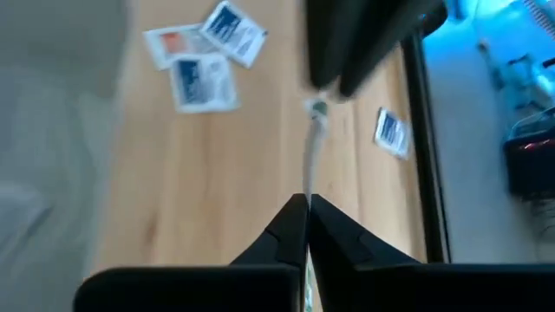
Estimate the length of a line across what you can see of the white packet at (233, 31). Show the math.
Real size ~ 5.2 cm
Edges: (210, 15), (259, 50)
Apparent size = sqrt((259 - 210)**2 + (50 - 15)**2) = 60 px
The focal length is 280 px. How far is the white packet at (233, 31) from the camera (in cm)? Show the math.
Distance = focal length * real size / apparent size = 280 * 5.2 / 60 = 24.3 cm
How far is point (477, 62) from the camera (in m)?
2.518
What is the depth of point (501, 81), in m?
2.688
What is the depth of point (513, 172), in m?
2.244
